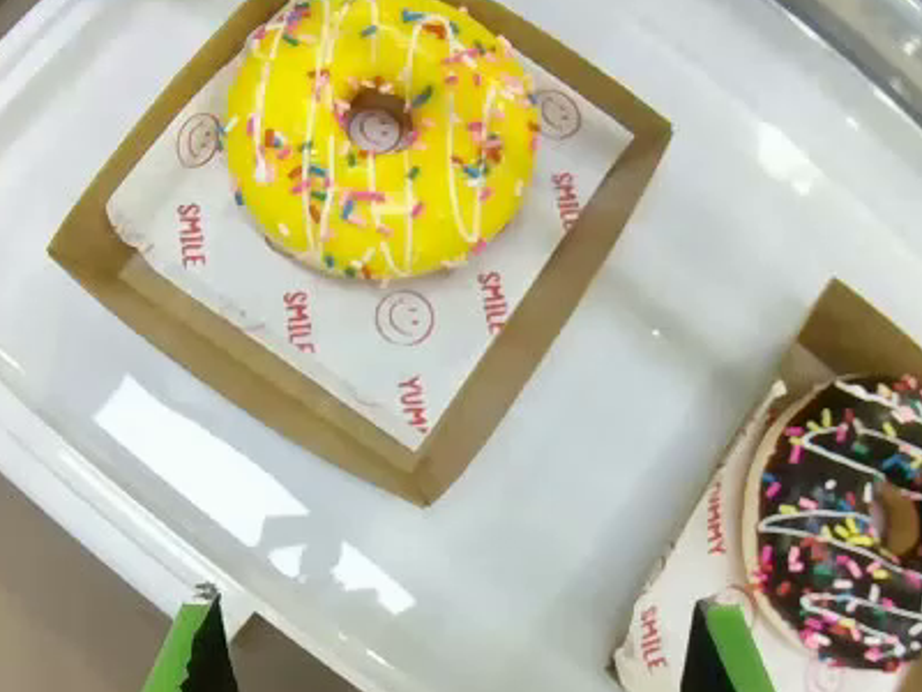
The yellow-iced sprinkled donut has a depth from the camera of two hundred forty-seven millimetres.
Side to side, the width of the yellow-iced sprinkled donut is about eighty-nine millimetres.
